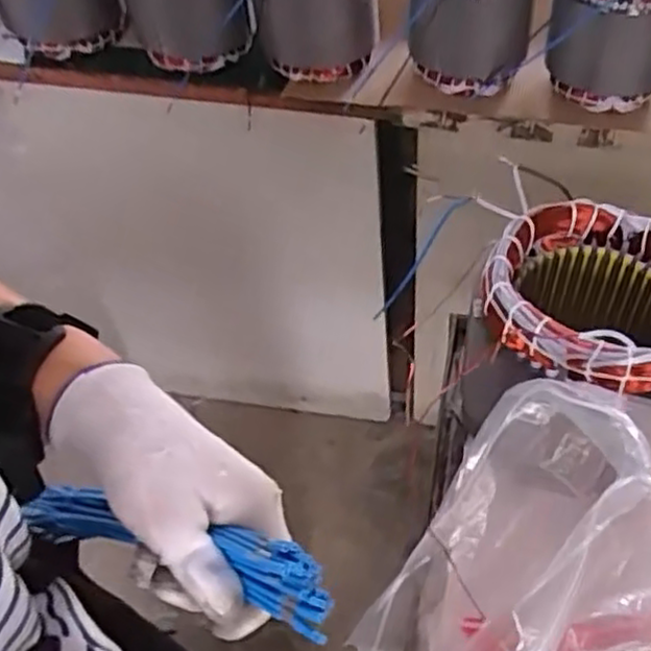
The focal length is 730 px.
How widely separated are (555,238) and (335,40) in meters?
0.569

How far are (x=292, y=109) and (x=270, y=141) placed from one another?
0.079 metres

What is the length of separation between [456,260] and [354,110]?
29.0cm

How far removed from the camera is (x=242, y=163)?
111.7 centimetres

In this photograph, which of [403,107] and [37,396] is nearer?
[37,396]

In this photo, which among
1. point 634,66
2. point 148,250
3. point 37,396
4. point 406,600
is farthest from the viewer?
point 148,250

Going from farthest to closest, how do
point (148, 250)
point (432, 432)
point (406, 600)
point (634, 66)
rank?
point (432, 432), point (148, 250), point (634, 66), point (406, 600)

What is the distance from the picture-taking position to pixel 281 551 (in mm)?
296

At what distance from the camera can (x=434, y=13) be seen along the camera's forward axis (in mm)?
883

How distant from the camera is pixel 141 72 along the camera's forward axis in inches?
41.76

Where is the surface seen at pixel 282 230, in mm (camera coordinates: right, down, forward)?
(-66, -154, 1214)

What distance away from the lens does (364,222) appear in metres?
1.148

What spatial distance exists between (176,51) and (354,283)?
0.455 meters

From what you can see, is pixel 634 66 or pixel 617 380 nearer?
pixel 617 380

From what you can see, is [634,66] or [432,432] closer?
[634,66]

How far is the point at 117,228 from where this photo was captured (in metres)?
1.343

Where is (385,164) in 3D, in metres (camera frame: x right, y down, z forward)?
(0.088, -0.229, 1.043)

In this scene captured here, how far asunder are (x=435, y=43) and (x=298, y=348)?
0.695m

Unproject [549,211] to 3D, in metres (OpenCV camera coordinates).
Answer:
(0.148, -0.076, 0.469)

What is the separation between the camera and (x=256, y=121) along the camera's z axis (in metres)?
1.033

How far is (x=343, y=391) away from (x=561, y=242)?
105.2cm

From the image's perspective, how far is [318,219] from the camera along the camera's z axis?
3.853ft

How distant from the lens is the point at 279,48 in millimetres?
965
